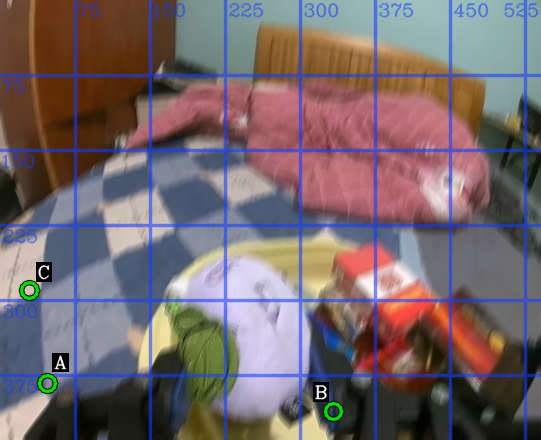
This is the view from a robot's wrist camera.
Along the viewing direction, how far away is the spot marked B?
approximately 0.062 metres
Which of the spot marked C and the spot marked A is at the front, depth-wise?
the spot marked A
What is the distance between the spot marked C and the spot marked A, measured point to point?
approximately 0.137 metres
